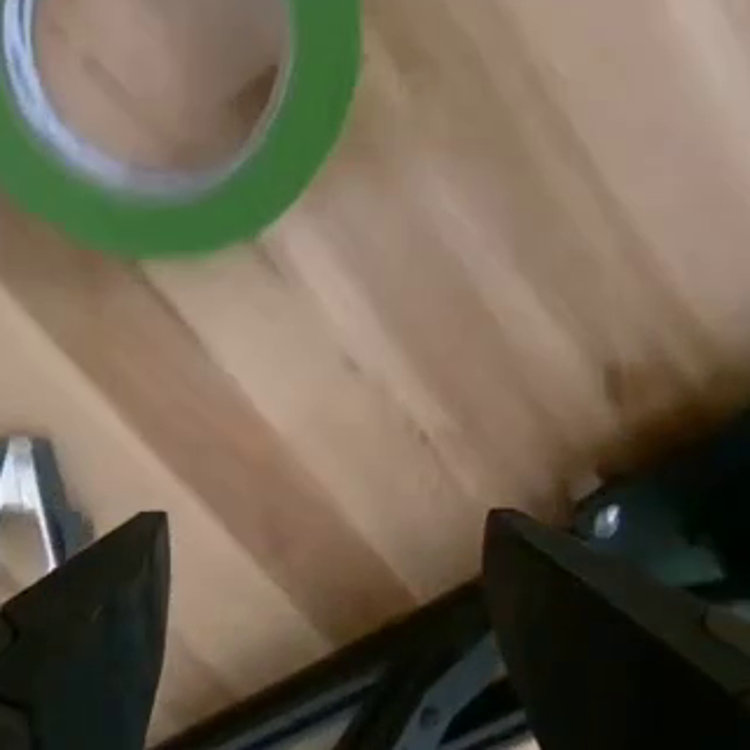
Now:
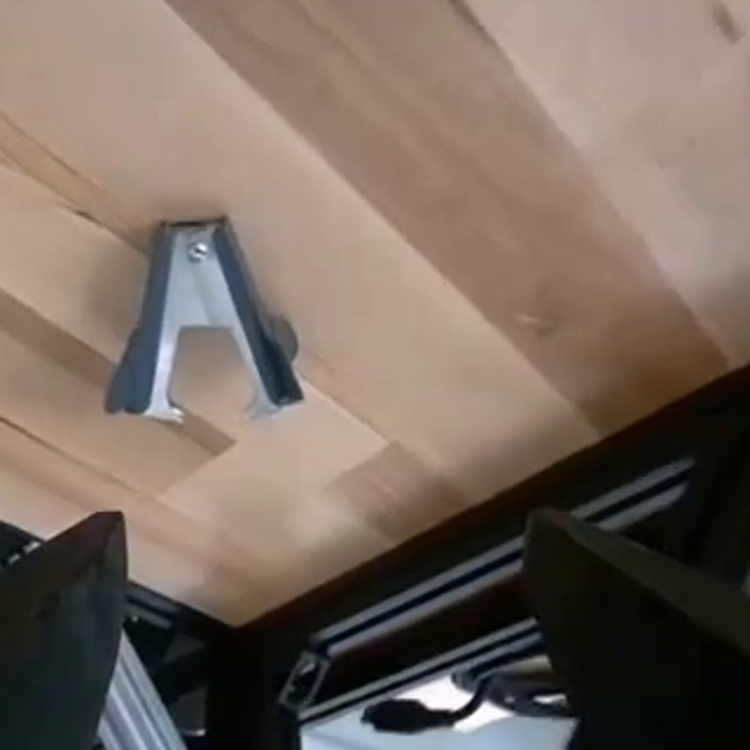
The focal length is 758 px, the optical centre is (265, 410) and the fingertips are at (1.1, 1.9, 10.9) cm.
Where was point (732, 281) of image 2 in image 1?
[400, 536]
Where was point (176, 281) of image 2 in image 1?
[6, 473]
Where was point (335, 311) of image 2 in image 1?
[120, 513]
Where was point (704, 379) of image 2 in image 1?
[402, 611]
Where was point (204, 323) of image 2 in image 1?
[18, 503]
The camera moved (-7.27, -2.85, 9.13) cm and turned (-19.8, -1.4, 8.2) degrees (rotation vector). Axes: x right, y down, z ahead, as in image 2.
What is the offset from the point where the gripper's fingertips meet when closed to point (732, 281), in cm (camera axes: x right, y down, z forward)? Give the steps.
Same point in image 1: (400, 536)
Lens distortion: small
Without the rotation = (400, 536) rotated by (19.8, 1.4, -8.2) degrees = (418, 250)
Parallax in x = 418 - 732 = -314 px
Pixels from centre = 418 - 265 = 153 px
Depth = (focal length × move right - pixels from centre × move ahead) / parallax = (758 × (-7.27) - 153 × 9.13) / (-314) = (-5510.66 - 1396.89) / (-314) = -6907.55 / (-314) = 22.0 cm
Right of the camera ≈ 13.7 cm
Down from the camera ≈ -3.8 cm
Offset = (right, down, depth) - fingertips = (13.7, -3.8, 22.0) - (1.1, 1.9, 10.9) = (12.6, -5.7, 11.1) cm
Between the fingers? no
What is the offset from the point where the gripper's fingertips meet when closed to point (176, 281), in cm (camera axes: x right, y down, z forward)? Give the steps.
Same point in image 1: (6, 473)
Lens distortion: small
Without the rotation = (6, 473) rotated by (19.8, 1.4, -8.2) degrees = (14, 244)
Parallax in x = 14 - 176 = -162 px
Pixels from centre = 14 - 265 = -251 px
Depth = (focal length × move right - pixels from centre × move ahead) / parallax = (758 × (-7.27) - (-251) × 9.13) / (-162) = (-5510.66 - (-2291.63)) / (-162) = -3219.03 / (-162) = 19.9 cm
Right of the camera = (x - centre x) × depth / focal length = (176 - 265) × 19.9 / 758 = -2.3 cm
Down from the camera = (y - centre y) × depth / focal length = (281 - 410) × 19.9 / 758 = -3.4 cm
Offset = (right, down, depth) - fingertips = (-2.3, -3.4, 19.9) - (1.1, 1.9, 10.9) = (-3.4, -5.3, 9.0) cm
Between the fingers? no
